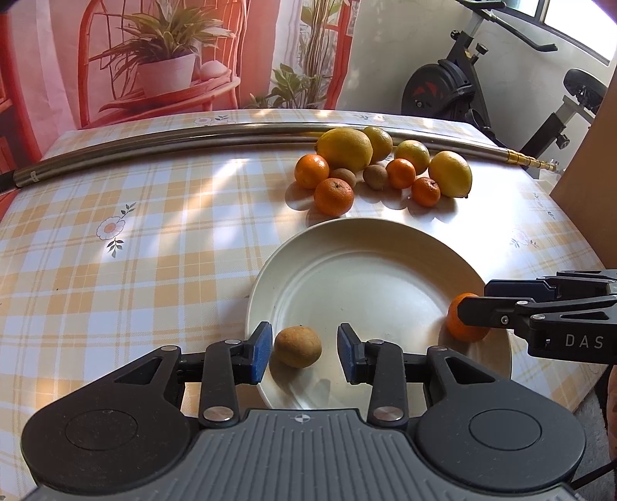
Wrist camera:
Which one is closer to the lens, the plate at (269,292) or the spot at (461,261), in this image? Going with the plate at (269,292).
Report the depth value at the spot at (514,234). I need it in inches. Around 12.2 in.
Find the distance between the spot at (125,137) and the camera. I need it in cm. About 34.5 cm from the camera.
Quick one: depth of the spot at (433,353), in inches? The depth is 3.5 in.
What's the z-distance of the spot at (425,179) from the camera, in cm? Roughly 29.7 cm.
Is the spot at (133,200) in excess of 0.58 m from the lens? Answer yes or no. no
